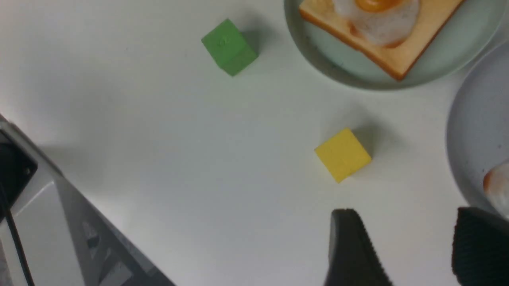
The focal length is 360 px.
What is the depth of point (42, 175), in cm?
43.1
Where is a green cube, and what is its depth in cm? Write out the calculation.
Position in the image: (230, 51)
Edges: (213, 29), (244, 68)
Span in pixels = √((244 − 213)² + (68 − 29)²) = 50 px
Real span ≈ 4.7 cm
Depth = focal length × real span / span in pixels = 360 × 4.7 / 50 = 33.8 cm
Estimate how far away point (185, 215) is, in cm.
37.6
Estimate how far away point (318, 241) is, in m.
0.335
